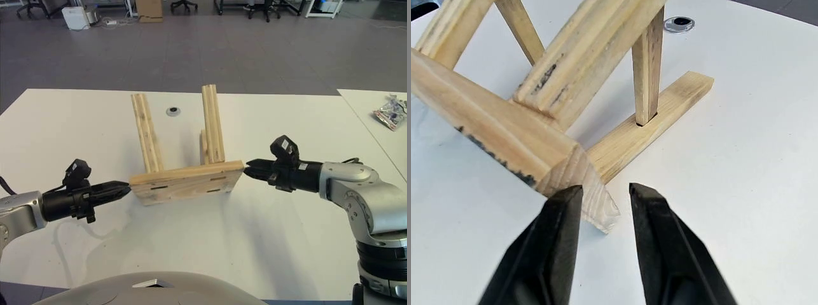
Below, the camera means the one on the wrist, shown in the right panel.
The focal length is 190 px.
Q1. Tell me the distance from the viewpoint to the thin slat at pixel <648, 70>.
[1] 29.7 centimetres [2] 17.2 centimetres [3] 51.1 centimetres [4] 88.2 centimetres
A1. 2

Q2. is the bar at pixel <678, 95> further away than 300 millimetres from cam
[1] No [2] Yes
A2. 1

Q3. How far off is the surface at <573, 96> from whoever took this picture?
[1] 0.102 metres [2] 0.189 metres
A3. 1

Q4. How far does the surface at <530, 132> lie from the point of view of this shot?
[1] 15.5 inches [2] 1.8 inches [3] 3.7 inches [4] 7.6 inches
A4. 3

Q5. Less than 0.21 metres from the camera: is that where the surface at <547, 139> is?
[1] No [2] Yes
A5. 2

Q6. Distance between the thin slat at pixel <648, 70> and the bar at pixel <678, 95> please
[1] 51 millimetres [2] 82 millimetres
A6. 2

